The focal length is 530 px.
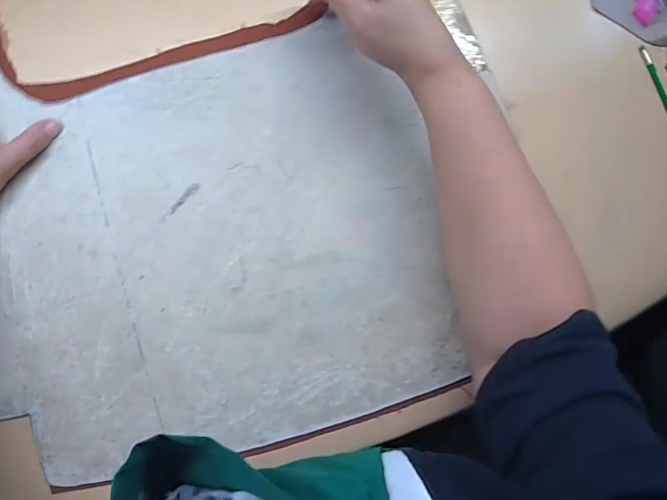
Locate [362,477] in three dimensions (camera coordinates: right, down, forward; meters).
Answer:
(0.020, 0.114, 0.249)

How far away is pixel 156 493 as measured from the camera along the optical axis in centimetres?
29.9

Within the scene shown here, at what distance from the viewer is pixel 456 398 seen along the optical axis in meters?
0.37

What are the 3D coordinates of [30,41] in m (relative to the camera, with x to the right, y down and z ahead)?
(-0.225, -0.163, 0.329)

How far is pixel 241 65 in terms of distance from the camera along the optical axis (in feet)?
1.18

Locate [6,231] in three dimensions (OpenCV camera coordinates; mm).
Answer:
(-229, -12, 318)

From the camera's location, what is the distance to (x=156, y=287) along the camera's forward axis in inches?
13.31

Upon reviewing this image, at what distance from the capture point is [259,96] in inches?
14.07

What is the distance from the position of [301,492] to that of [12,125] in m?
0.32

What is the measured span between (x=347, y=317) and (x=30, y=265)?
225 mm

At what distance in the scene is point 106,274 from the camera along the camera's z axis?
0.33m

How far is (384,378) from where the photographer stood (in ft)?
1.18

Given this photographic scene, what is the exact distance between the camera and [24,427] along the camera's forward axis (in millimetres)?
310

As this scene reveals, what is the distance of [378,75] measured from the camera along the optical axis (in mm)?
379

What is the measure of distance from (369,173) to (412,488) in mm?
218

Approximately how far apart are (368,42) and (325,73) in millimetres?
84
